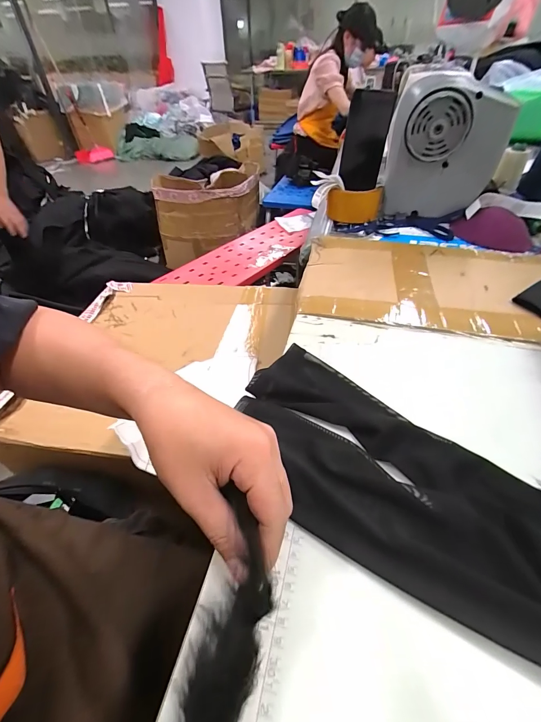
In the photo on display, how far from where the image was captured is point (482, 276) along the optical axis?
1.588 ft

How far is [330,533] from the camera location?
0.24 metres

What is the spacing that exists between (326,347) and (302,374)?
0.227ft

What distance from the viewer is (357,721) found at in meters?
0.18

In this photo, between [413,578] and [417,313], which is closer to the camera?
[413,578]

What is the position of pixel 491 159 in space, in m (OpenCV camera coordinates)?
(0.376, -0.343, 0.547)

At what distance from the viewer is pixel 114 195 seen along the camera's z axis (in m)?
2.20

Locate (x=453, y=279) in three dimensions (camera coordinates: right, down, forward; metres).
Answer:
(0.277, -0.123, 0.486)

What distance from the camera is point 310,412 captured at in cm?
31.9

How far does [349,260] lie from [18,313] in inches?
17.99

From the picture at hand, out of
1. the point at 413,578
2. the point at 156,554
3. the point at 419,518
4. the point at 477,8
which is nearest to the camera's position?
the point at 413,578

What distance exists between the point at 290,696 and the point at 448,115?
720 millimetres

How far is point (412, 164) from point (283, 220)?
2.876 feet

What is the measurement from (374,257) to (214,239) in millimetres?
1284

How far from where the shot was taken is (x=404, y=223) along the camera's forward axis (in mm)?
633

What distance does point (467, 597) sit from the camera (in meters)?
0.20

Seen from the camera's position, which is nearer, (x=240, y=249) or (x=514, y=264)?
(x=514, y=264)

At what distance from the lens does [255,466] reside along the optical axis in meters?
0.20

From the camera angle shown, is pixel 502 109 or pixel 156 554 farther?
pixel 502 109

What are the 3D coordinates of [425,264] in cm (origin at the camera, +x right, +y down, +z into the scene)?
(24.8, -15.4, 51.5)

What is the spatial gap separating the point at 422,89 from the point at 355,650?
2.319ft

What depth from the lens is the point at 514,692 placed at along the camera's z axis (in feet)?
0.63

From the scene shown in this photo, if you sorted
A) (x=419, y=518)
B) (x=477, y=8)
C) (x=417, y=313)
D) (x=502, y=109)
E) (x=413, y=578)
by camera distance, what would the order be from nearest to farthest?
(x=413, y=578)
(x=419, y=518)
(x=417, y=313)
(x=502, y=109)
(x=477, y=8)
